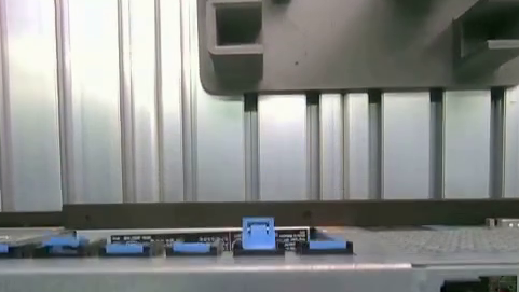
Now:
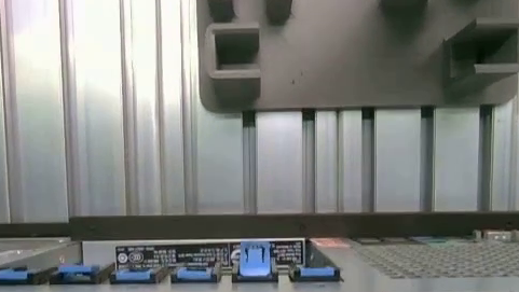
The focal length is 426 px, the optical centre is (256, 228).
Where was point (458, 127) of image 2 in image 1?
[468, 112]
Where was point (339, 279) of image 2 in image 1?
[351, 252]
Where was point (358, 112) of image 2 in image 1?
[364, 95]
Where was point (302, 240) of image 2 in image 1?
[307, 229]
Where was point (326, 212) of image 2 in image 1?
[332, 200]
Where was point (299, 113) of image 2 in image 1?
[303, 96]
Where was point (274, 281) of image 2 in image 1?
[280, 255]
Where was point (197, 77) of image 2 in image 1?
[197, 59]
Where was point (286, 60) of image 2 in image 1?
[289, 42]
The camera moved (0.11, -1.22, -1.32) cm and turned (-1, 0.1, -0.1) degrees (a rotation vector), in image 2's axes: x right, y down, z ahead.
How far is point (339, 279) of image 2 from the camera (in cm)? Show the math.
Match in image 1: (351, 252)
Lens distortion: small
Without the rotation = (351, 252) rotated by (1, -0.1, 0.1) degrees = (350, 245)
Parallax in y = 245 - 279 = -34 px
Pixels from centre = 245 - 228 = 17 px
Depth = (focal length * move down - pixels from centre * move ahead) / parallax = (426 * (-1.22) - 17 * (-1.32)) / (-34) = (-519.72 - (-22.44)) / (-34) = -497.28 / (-34) = 14.6 cm
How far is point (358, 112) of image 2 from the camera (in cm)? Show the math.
Match in image 1: (364, 95)
Lens distortion: small
Without the rotation = (364, 95) rotated by (1, -0.1, 0.1) degrees = (364, 87)
Parallax in y = 87 - 112 = -25 px
Pixels from centre = 87 - 228 = -141 px
Depth = (focal length * move down - pixels from centre * move ahead) / parallax = (426 * (-1.22) - (-141) * (-1.32)) / (-25) = (-519.72 - 186.12) / (-25) = -705.84 / (-25) = 28.2 cm
